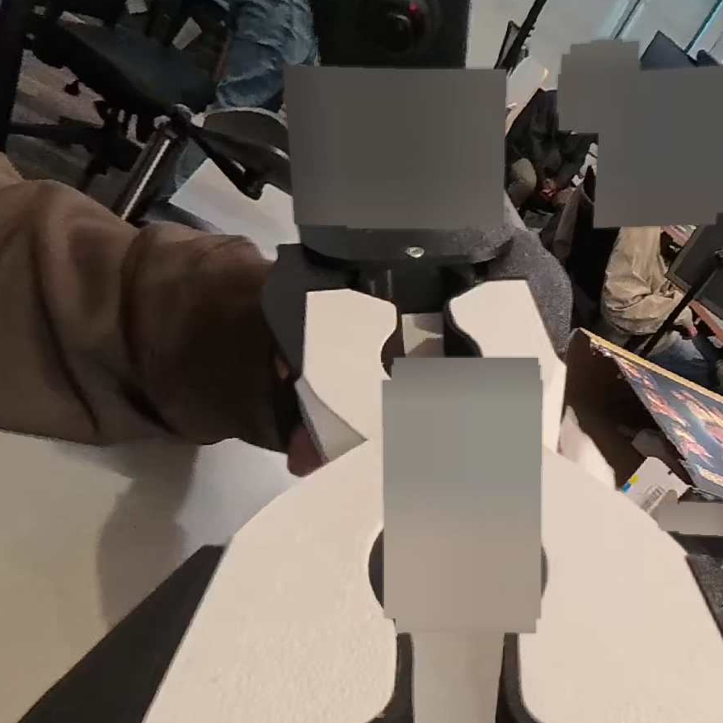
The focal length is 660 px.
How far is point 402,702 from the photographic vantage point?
0.068m

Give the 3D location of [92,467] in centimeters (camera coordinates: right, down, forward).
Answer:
(-12.9, 5.7, 34.8)

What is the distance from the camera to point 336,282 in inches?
8.55

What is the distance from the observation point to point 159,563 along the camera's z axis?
0.311 m

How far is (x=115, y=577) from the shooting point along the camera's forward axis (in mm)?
295

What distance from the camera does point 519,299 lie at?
0.203 m

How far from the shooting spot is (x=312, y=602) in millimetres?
83

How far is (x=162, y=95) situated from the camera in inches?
88.37

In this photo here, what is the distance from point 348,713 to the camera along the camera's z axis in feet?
0.218

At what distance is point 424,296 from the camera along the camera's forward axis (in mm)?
226

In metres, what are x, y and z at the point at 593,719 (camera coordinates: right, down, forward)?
(0.025, 0.038, 0.063)

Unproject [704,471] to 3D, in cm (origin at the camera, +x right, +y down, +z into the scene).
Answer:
(30.2, 9.7, 53.5)
